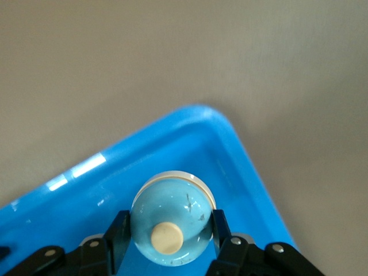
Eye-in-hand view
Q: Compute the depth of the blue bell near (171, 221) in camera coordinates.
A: 0.136 metres
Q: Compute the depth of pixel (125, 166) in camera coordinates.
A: 0.222 metres
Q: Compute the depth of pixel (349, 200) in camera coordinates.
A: 0.223 metres
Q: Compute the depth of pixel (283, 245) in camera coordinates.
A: 0.105 metres
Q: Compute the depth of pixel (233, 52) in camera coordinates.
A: 0.215 metres
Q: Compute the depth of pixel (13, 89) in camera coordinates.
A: 0.225 metres
